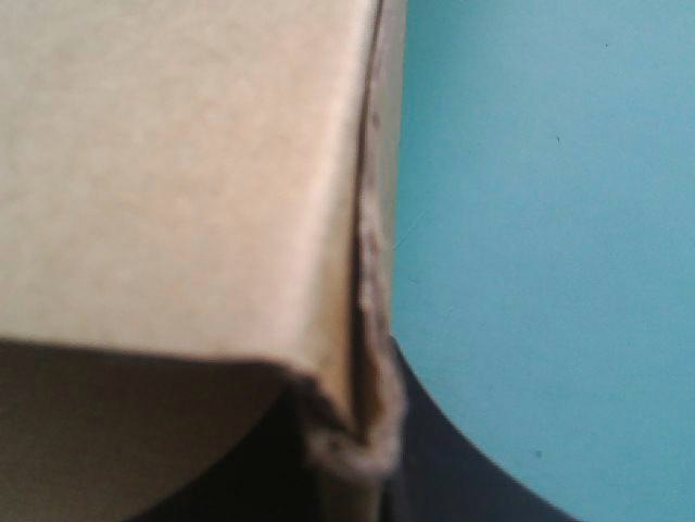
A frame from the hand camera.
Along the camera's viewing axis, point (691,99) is 0.297 meters out.
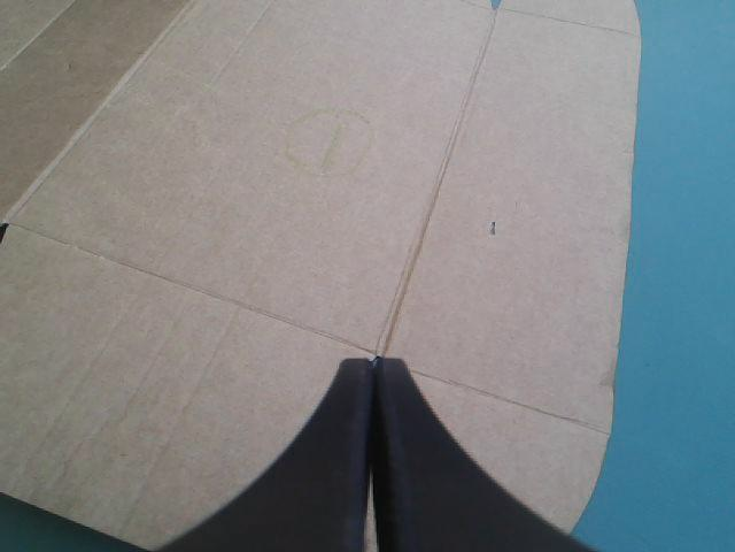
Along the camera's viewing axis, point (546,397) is 0.243 meters out.
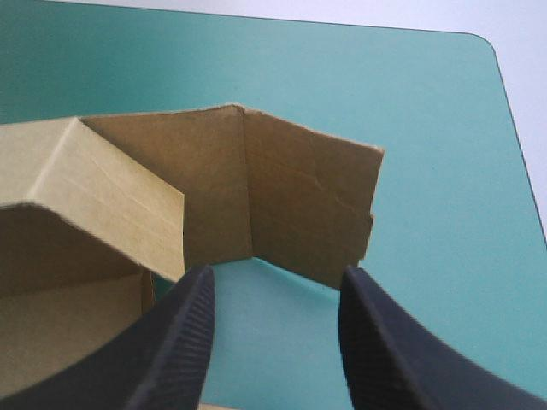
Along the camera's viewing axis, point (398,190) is 0.460 meters out.
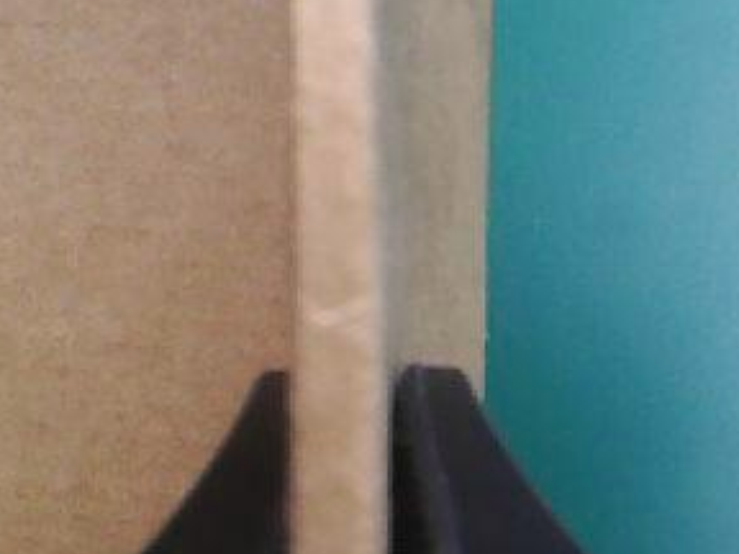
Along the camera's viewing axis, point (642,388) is 0.352 meters out.
